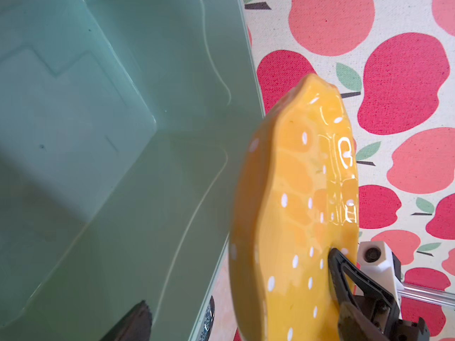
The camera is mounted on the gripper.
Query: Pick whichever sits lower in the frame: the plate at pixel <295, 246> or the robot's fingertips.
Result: the robot's fingertips
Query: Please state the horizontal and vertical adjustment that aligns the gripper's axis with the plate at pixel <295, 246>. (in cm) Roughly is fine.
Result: right by 4 cm, then down by 2 cm
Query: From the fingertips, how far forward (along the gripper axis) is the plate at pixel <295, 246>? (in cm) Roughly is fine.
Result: 6 cm
